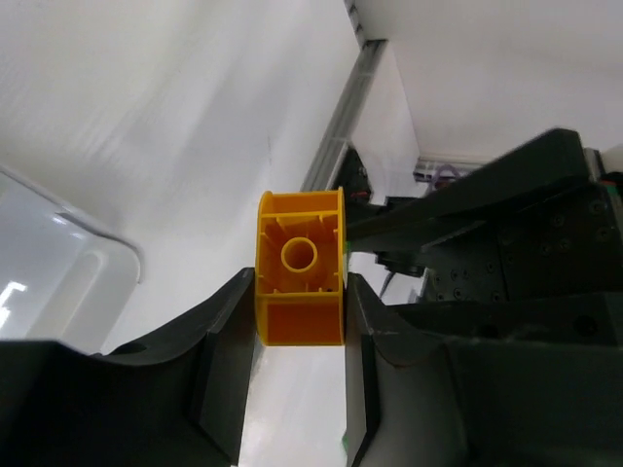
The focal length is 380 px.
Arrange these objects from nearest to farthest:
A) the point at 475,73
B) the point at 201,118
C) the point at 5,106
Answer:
1. the point at 5,106
2. the point at 201,118
3. the point at 475,73

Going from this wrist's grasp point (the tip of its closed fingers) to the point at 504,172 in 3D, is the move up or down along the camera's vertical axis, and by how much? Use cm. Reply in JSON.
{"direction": "up", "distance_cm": 4.2}

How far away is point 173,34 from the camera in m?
0.263

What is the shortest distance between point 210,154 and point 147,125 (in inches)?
2.39

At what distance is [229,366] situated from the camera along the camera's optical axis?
9.9 cm

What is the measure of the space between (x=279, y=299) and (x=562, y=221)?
10.8 centimetres

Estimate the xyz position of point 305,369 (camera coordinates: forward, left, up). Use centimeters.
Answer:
(49.5, 0.8, -17.1)

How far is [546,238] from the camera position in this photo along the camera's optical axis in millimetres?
147

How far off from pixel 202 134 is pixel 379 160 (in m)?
0.351

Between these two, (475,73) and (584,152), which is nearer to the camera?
(584,152)

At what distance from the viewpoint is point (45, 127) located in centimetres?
20.5

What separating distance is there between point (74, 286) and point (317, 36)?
0.344 m

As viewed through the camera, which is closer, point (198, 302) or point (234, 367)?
point (234, 367)

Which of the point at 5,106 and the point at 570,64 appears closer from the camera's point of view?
the point at 5,106

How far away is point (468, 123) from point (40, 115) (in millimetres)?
624

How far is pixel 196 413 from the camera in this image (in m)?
0.072

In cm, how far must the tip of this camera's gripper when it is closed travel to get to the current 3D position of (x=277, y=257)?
1.1

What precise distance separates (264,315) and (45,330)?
0.529ft

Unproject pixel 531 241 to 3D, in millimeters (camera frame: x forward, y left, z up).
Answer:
(153, -89, -2)

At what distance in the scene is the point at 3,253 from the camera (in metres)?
0.194

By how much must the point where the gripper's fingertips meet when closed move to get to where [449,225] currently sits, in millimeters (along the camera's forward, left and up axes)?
(23, -68, 22)

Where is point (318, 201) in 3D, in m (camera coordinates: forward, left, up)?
(0.149, -0.003, 0.014)

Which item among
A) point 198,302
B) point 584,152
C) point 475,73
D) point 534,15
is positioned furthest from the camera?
point 475,73

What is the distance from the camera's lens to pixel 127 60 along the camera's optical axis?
0.780 feet

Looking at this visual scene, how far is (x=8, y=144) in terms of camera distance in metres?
0.192

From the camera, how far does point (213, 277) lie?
0.334m

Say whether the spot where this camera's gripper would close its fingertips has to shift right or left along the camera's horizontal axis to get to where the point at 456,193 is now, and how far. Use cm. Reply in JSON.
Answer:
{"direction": "right", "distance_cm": 6.7}
